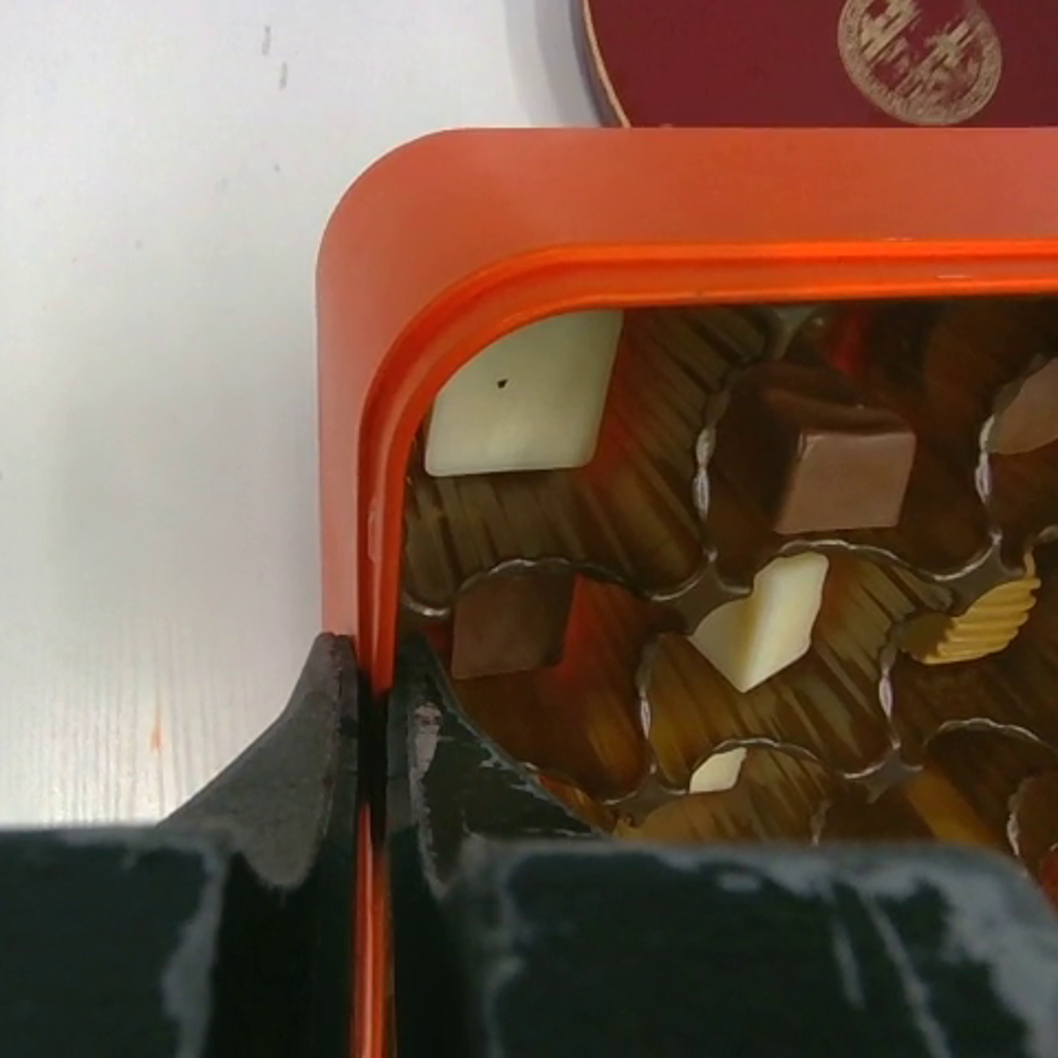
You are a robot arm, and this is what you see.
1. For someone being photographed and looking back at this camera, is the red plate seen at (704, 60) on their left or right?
left
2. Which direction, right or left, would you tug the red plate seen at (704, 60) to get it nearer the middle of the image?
left
